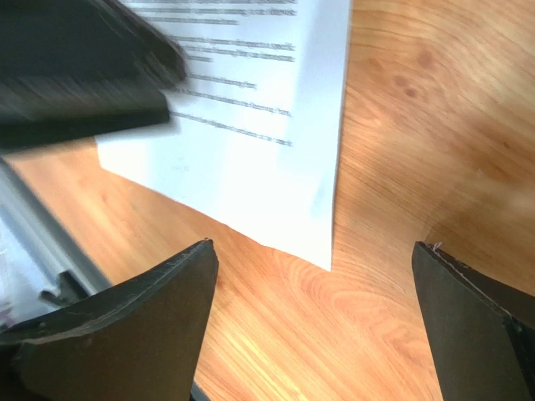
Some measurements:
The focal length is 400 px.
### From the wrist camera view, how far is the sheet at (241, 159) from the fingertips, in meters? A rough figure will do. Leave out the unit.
0.07

